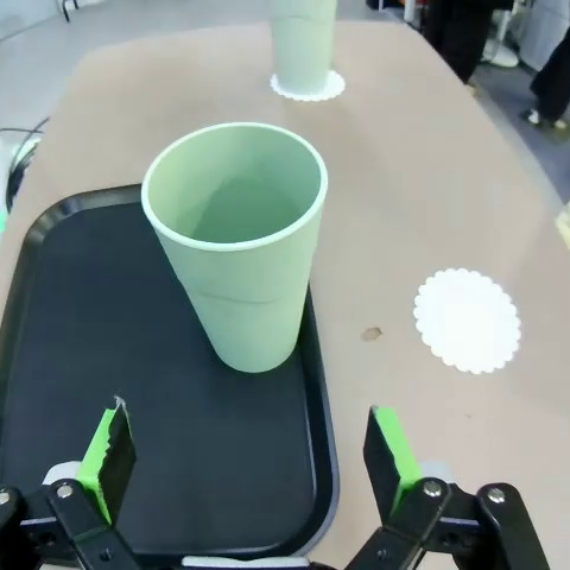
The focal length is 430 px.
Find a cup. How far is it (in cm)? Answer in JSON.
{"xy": [234, 192], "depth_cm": 25.2}
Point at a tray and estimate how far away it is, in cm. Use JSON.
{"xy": [238, 460], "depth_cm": 27.7}
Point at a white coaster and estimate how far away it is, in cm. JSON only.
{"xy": [467, 320], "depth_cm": 31.6}
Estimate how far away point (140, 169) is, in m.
0.447
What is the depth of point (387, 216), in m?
0.380
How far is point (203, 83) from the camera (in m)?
0.533
